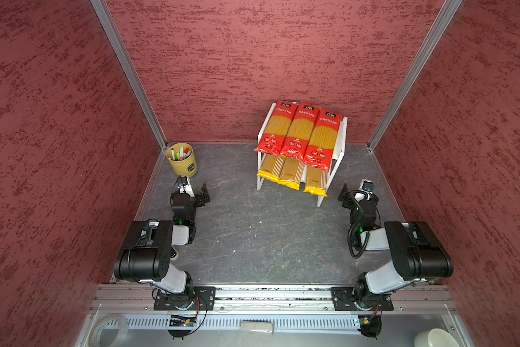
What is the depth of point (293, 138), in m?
0.75
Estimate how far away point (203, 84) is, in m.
0.98
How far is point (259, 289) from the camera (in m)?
0.79
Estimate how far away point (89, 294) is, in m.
0.73
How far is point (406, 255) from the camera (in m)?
0.46
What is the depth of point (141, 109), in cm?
105.4
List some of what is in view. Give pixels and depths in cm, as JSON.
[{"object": "yellow pen holder cup", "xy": [181, 157], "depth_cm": 102.8}]
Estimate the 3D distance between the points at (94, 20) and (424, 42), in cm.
121.2
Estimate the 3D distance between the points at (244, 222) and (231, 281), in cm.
23.2
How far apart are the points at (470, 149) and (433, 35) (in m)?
0.45
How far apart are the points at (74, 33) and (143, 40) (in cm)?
23.0
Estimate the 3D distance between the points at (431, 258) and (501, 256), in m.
0.35
